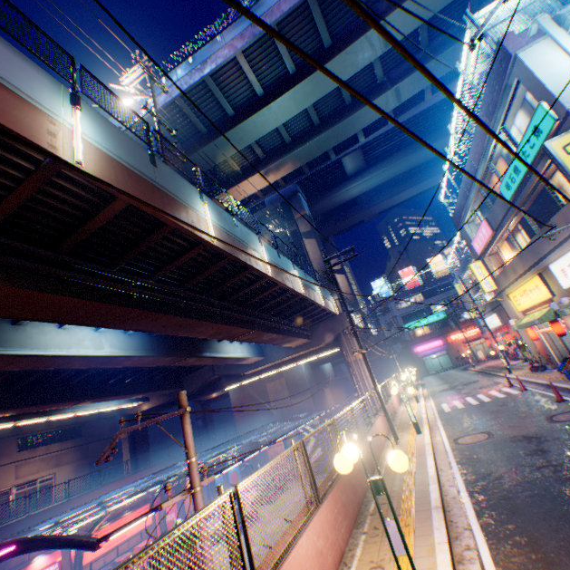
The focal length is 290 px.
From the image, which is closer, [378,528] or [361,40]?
[378,528]

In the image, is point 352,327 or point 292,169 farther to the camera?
point 292,169

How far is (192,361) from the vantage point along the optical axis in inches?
883

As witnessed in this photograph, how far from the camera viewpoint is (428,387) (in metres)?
33.0

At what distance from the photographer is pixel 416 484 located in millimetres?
7951

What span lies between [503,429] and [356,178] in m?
31.3

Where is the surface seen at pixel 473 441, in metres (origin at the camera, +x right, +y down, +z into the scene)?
(6.87, 5.71, 10.56)

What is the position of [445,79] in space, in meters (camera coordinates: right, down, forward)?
(14.41, -18.49, 26.17)

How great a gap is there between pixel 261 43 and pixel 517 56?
1574 cm

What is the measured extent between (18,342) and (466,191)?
84.4ft

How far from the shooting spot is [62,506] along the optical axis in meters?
20.4

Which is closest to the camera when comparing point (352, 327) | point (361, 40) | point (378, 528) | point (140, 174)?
point (378, 528)

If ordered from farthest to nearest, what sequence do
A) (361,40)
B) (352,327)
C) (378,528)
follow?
(361,40) > (352,327) > (378,528)

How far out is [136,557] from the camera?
7.94 feet

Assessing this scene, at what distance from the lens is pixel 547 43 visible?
9.99 metres

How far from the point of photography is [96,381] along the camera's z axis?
25353 mm

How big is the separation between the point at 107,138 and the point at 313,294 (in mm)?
17475

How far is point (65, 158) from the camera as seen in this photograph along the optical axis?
6.57 m

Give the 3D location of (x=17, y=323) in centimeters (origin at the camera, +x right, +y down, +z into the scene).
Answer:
(-1104, 157, 1195)

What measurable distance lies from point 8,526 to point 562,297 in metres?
34.2

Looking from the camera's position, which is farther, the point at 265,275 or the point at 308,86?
the point at 308,86

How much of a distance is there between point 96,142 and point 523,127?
1628 centimetres

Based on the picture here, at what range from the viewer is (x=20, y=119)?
5939 mm
